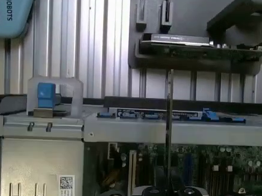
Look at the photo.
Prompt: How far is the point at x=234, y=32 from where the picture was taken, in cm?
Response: about 35.6 cm

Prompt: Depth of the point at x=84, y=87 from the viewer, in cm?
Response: about 36.1 cm

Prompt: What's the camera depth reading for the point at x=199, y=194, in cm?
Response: about 10.4 cm

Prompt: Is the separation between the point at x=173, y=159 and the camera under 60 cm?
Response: yep

